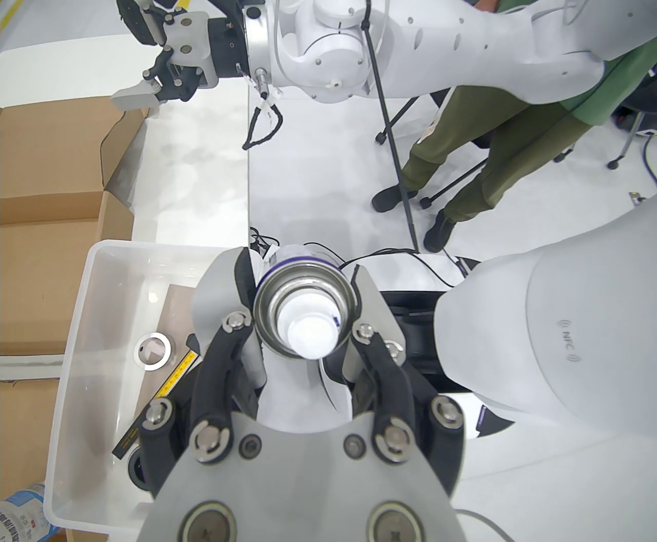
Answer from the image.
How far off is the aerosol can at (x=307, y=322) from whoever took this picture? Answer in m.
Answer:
0.090 meters
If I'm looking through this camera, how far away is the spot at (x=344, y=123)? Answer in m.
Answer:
1.413 meters
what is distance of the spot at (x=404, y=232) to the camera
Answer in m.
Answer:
1.261 meters
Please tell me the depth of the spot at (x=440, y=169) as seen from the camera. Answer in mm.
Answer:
1373 millimeters
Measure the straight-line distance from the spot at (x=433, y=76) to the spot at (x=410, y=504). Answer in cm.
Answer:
38.8 centimeters
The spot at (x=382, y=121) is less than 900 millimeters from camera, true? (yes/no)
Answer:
no
